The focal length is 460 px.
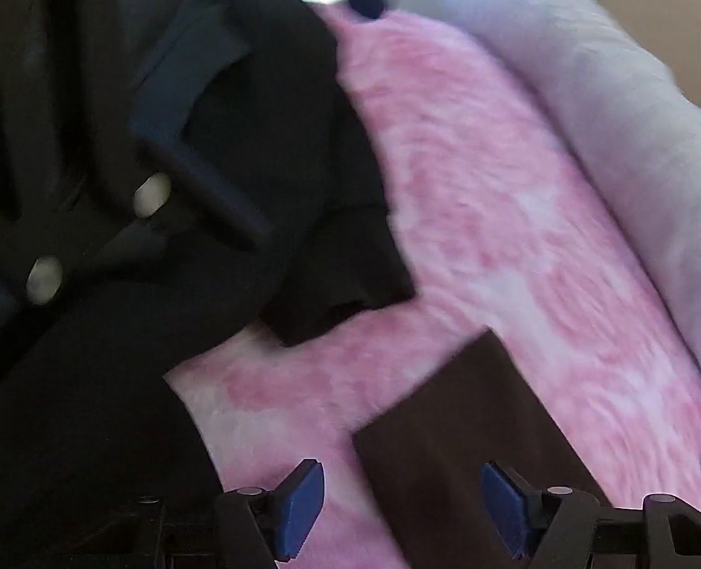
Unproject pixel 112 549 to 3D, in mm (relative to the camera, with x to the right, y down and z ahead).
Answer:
(-47, 47, 70)

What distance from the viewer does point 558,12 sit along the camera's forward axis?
413 mm

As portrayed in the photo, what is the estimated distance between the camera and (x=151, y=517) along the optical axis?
75 millimetres

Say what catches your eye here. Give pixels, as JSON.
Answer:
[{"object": "black garment", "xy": [250, 174]}]

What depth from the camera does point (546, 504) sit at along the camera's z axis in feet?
0.280

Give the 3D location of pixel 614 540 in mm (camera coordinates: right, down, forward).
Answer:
(51, 48, 71)

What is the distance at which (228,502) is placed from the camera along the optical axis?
3.30 inches

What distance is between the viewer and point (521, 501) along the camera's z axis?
0.092m

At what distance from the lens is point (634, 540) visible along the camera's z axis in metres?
0.069

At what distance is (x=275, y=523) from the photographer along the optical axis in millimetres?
86

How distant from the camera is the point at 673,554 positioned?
5.3 centimetres
